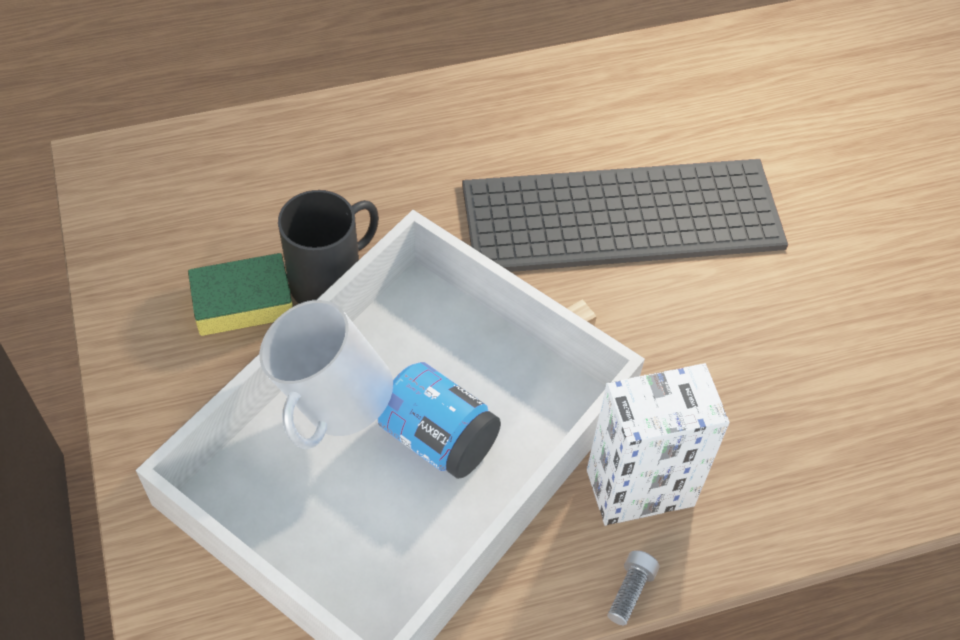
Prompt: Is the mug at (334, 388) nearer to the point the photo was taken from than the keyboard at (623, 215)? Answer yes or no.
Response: yes

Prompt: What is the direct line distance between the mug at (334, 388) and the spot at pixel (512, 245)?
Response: 0.34 m

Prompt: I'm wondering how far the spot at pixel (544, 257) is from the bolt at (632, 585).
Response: 0.39 m

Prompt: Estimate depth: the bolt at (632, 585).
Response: 1.11 m

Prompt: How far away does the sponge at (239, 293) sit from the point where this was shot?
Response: 1.27 m

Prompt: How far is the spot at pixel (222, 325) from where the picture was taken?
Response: 1.27 m

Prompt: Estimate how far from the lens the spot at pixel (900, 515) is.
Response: 1.19 m

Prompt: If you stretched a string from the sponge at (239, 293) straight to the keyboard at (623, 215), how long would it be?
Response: 0.44 m

